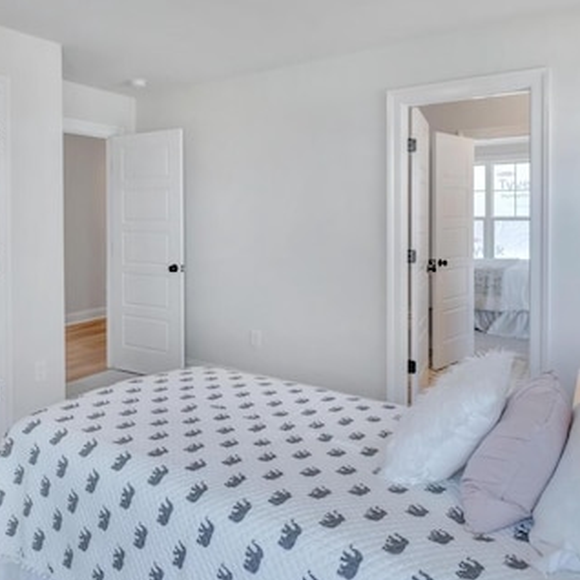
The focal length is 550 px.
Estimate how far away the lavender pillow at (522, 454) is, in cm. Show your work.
Edges: (556, 376), (473, 533)
Physical size ≈ 43.3 cm
Apparent size = √((556 - 473)² + (533 - 376)²) = 178 px
Distance = focal length × physical size / apparent size = 550 × 43.3 / 178 = 133.8 cm
